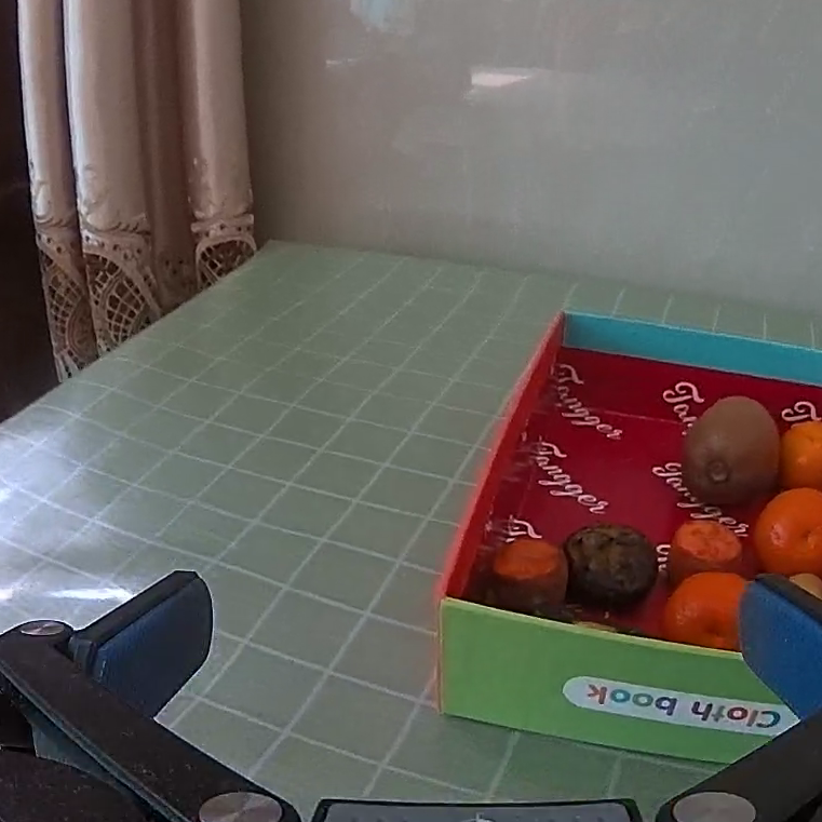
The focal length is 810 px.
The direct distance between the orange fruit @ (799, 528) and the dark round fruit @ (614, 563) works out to 7.8 cm.
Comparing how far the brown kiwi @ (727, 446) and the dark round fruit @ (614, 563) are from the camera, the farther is the brown kiwi.
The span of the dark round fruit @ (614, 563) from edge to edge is 3.4 cm.
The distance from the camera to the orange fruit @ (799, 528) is 30.3 cm.
